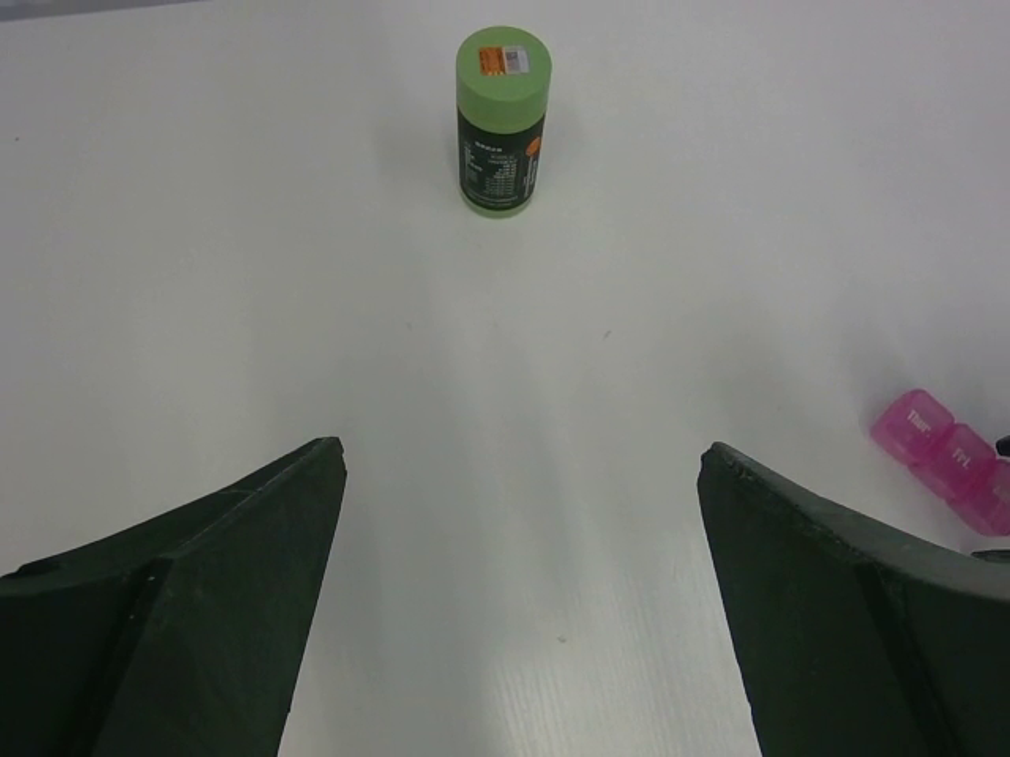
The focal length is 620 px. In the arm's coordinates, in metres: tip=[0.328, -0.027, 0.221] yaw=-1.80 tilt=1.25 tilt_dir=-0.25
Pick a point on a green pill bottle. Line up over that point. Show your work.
Green pill bottle: pixel (502, 63)
Spot straight below the gripper: (502, 552)
Error right in the image ≈ -0.004 m
Error up in the image ≈ 0.226 m
Image right, in the arm's axes = (cos(yaw), sin(yaw)) = (cos(-1.80), sin(-1.80)) = (-0.227, -0.974)
Image up, in the arm's axes = (-sin(yaw), cos(yaw)) = (0.974, -0.227)
Move = error right · image right + error up · image up = -0.004 · (-0.227, -0.974) + 0.226 · (0.974, -0.227) = (0.221, -0.047) m
Goal = tip + move = (0.328, -0.027) + (0.221, -0.047) = (0.549, -0.074) m
Distance to move = √(0.221² + (-0.047)²) = 0.226 m
Lined up before moving (within 0.02 m)? 0.226 ≥ 0.02, so no
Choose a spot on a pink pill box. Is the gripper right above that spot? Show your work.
Pink pill box: pixel (917, 429)
Spot straight below the gripper: (502, 552)
Error right in the image ≈ 0.236 m
Error up in the image ≈ 0.067 m
Image right, in the arm's axes = (cos(yaw), sin(yaw)) = (cos(-1.80), sin(-1.80)) = (-0.227, -0.974)
Image up, in the arm's axes = (-sin(yaw), cos(yaw)) = (0.974, -0.227)
Move = error right · image right + error up · image up = 0.236 · (-0.227, -0.974) + 0.067 · (0.974, -0.227) = (0.012, -0.245) m
Goal = tip + move = (0.328, -0.027) + (0.012, -0.245) = (0.340, -0.272) m
Distance to move = √(0.012² + (-0.245)²) = 0.245 m
Lined up (within 0.02 m)? 0.245 ≥ 0.02, so no
